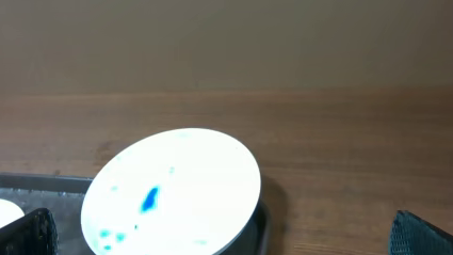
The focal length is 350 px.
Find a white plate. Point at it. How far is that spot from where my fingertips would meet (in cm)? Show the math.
Where the fingertips would meet: pixel (222, 226), depth ≈ 9.5 cm
White plate: pixel (173, 196), depth ≈ 36.7 cm
Ahead = object depth − fingertip depth = 36.7 − 9.5 = 27.2 cm
Right of the fingertips ≈ -5.3 cm
Down from the fingertips ≈ 6.9 cm
Total distance = √(ahead² + right² + down²) = √(27.2² + (-5.3)² + 6.9²) = 28.6 cm
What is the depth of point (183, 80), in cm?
65.3
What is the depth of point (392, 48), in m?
0.546
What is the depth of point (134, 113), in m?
0.607
